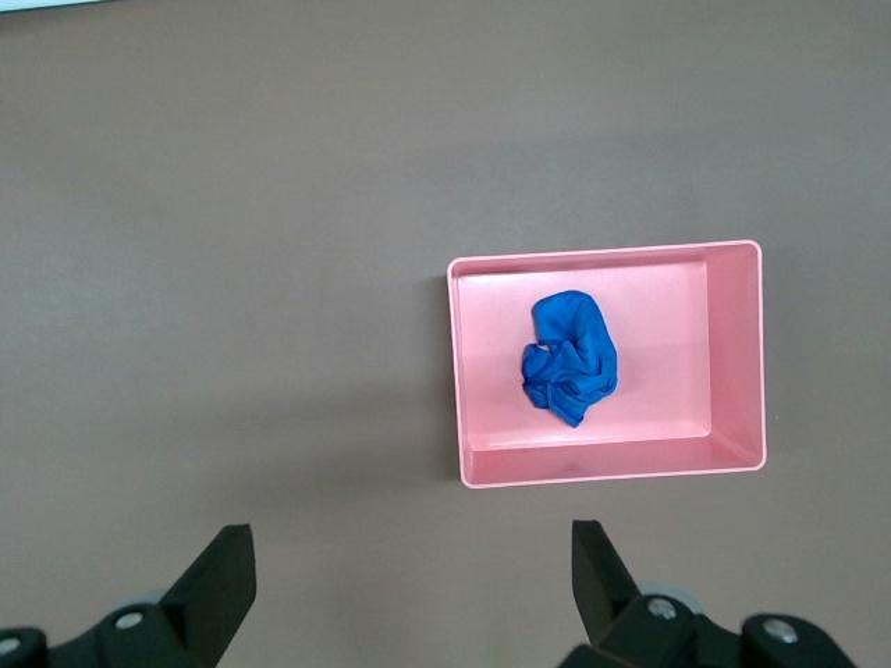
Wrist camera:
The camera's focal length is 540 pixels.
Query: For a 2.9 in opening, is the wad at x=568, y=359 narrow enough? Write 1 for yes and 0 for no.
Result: 0
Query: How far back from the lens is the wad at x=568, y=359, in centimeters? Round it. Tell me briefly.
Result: The estimated depth of the wad at x=568, y=359 from the camera is 61 cm.
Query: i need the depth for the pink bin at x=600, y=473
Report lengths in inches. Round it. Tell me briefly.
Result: The camera is separated from the pink bin at x=600, y=473 by 23 in.
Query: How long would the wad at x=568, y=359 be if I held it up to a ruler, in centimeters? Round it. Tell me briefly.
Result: Based on the photo, the length of the wad at x=568, y=359 is estimated at 16 cm.
